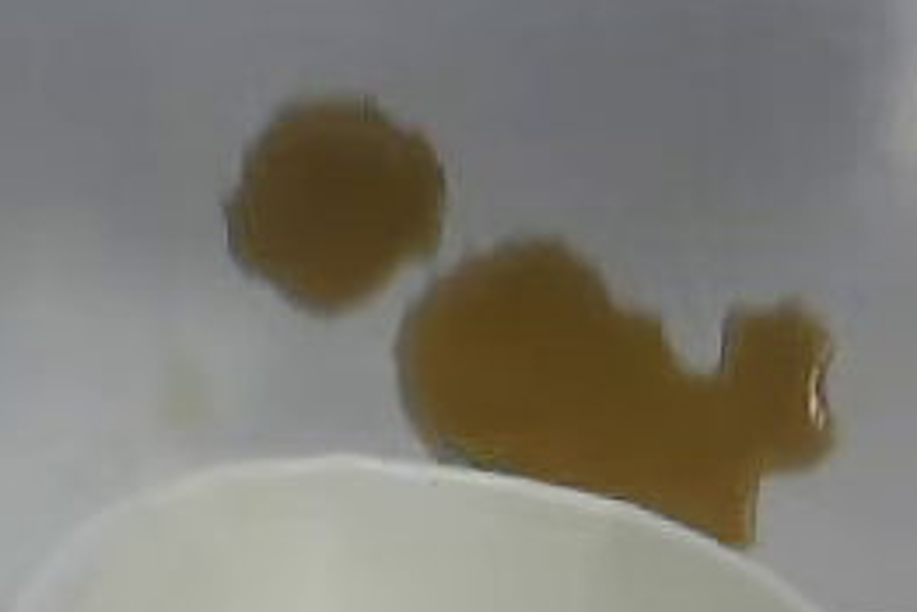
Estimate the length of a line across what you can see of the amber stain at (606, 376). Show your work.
Real size: about 5.5 cm
Edges: (407, 315), (828, 445)
Size in pixels = sqrt((828 - 407)^2 + (445 - 315)^2) = 441 px
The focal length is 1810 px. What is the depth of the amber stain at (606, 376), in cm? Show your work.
Depth = focal length * real size / size in pixels = 1810 * 5.5 / 441 = 22.6 cm
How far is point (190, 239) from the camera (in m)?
0.23
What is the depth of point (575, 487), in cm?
22.3
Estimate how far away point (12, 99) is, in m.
0.24
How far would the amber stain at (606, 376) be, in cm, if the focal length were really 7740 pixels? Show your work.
Depth = focal length * real size / size in pixels = 7740 * 5.5 / 441 = 96.5 cm
